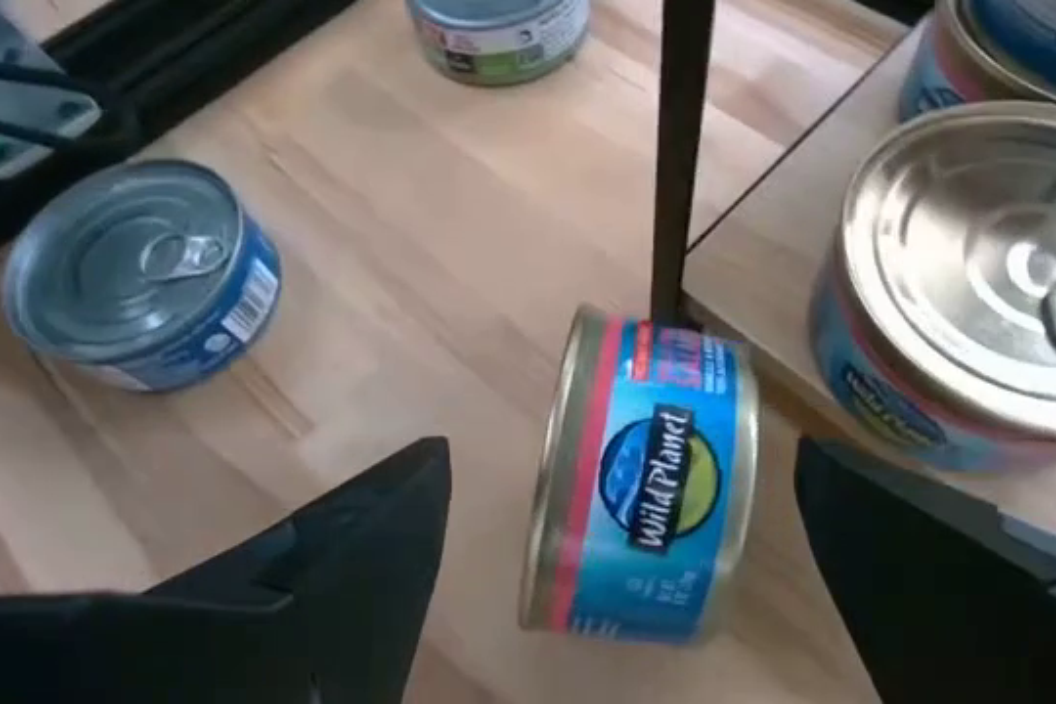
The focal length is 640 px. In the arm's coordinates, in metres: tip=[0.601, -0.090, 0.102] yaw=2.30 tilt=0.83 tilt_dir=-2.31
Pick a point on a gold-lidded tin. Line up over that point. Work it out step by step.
Gold-lidded tin: at (1000, 276)
Where the gripper would land: (633, 493)
Gap right in the image ≈ 0.082 m
Gap up in the image ≈ 0.044 m
Image right, in the arm's axes = (cos(yaw), sin(yaw)) = (cos(2.30), sin(2.30)) = (-0.666, 0.746)
Image up, in the arm's axes = (-sin(yaw), cos(yaw)) = (-0.746, -0.666)
Move = gap right × image right + gap up × image up = 0.082 × (-0.666, 0.746) + 0.044 × (-0.746, -0.666) = (-0.087, 0.032) m
Goal = tip + move = (0.601, -0.090) + (-0.087, 0.032) = (0.514, -0.058) m
Distance to move = √((-0.087)² + 0.032²) = 0.093 m
Lined up before the move (within 0.02 m)? 0.093 ≥ 0.02, so no
